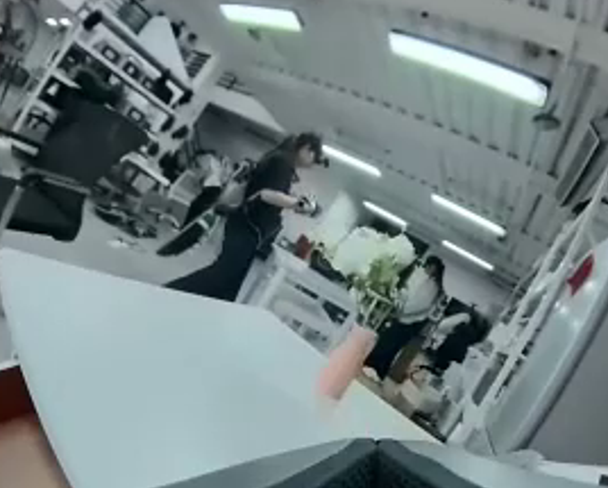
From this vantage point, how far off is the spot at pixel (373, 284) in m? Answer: approximately 0.56 m
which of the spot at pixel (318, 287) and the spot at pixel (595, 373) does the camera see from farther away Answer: the spot at pixel (318, 287)
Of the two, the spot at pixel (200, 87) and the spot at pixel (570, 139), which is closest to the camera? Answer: the spot at pixel (570, 139)
